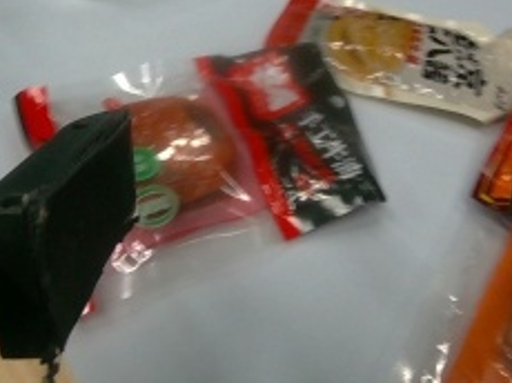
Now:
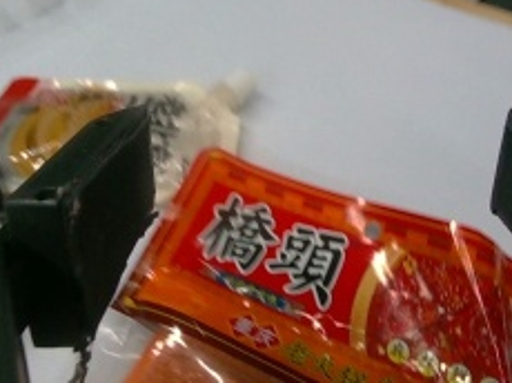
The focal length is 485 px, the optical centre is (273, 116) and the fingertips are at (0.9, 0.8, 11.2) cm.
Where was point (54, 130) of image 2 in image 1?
[367, 35]
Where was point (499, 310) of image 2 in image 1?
out of view
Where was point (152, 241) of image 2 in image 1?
[494, 152]
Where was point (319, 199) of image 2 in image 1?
out of view
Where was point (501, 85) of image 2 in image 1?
out of view
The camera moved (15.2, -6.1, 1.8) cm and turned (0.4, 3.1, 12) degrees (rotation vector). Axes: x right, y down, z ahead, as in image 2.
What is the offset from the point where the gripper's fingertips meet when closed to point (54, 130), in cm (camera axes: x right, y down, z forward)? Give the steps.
Same point in image 1: (367, 35)
Lens distortion: small
With the camera's turn undone = (367, 35) rotated by (-0.4, -3.1, -12) degrees = (322, 24)
Shift in x = 322 - 54 = 268 px
Pixels from centre = 322 - 273 = 49 px
Depth = (focal length × move right - pixels from centre × move ahead) / shift = (485 × 15.2 - 49 × 1.8) / 268 = (7372 - 88.2) / 268 = 7283.8 / 268 = 27.2 cm
Right of the camera = (x - centre x) × depth / focal length = (54 - 273) × 27.2 / 485 = -12.3 cm
Down from the camera = (y - centre y) × depth / focal length = (130 - 116) × 27.2 / 485 = 0.8 cm
From the fingertips = (right, down, depth) - fingertips = (-12.3, 0.8, 27.2) - (0.9, 0.8, 11.2) = (-13.2, 0.0, 16.0) cm
Would the fingertips close on that exact spot? no
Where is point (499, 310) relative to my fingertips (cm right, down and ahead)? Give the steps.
Same point in image 1: out of view, so can't triangulate
Estimated depth ≈ 18.7 cm
Right of the camera = (x - centre x) × depth / focal length = (499 - 273) × 18.7 / 485 = 8.7 cm
Down from the camera = (y - centre y) × depth / focal length = (310 - 116) × 18.7 / 485 = 7.5 cm
From the fingertips = (right, down, depth) - fingertips = (8.7, 7.5, 18.7) - (0.9, 0.8, 11.2) = (7.8, 6.7, 7.5) cm
Would the fingertips close on that exact spot? no
